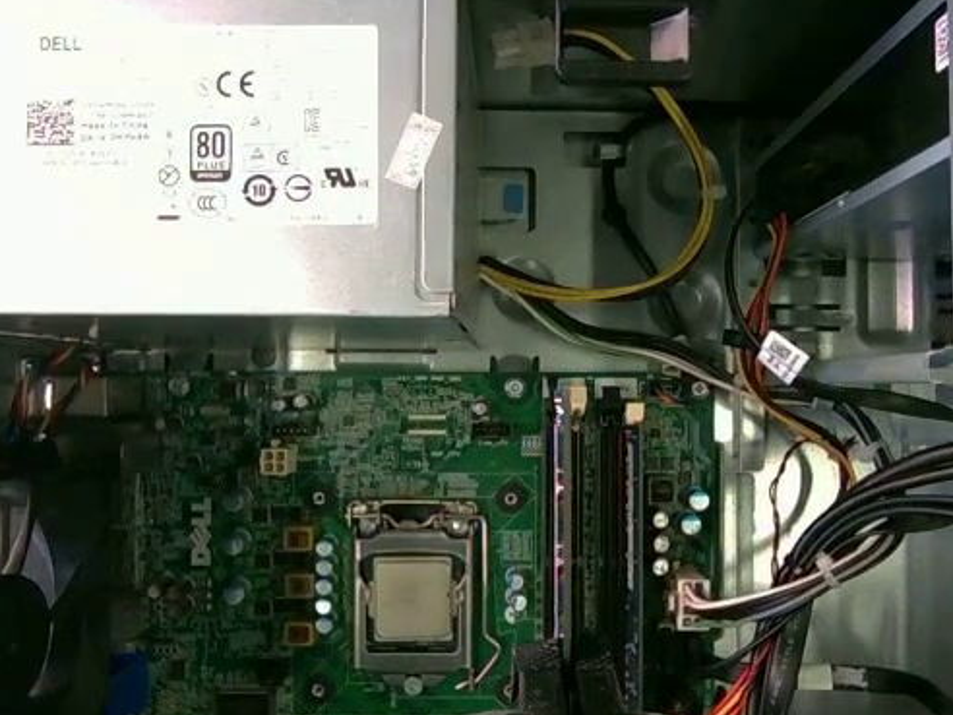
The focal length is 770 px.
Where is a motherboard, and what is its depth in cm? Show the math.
Pixel: (349, 547)
Edge pixels: (135, 594), (664, 589)
Span in pixels = √((664 - 135)² + (594 - 589)²) = 529 px
True span ≈ 20.5 cm
Depth = focal length × true span / span in pixels = 770 × 20.5 / 529 = 29.8 cm
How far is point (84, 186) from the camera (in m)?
0.160
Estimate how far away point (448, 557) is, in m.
0.295
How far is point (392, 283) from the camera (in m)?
0.161
